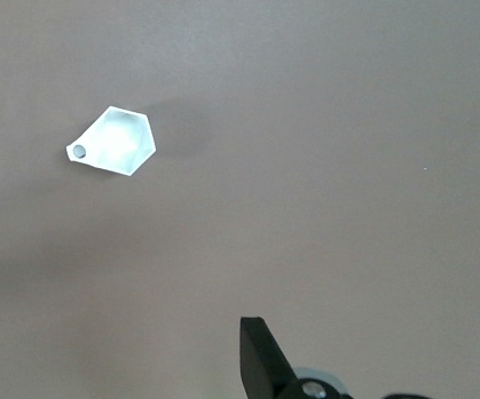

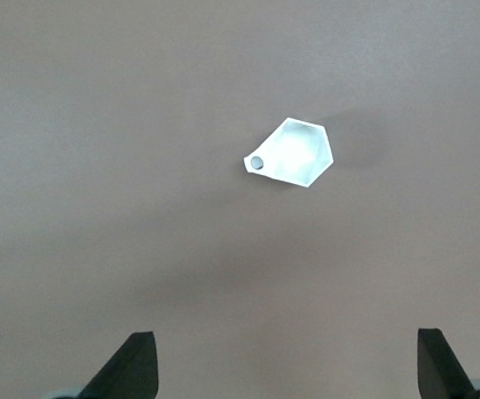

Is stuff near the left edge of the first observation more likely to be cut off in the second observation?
No
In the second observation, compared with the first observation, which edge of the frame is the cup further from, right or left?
Left
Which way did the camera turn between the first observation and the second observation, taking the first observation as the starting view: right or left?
Left
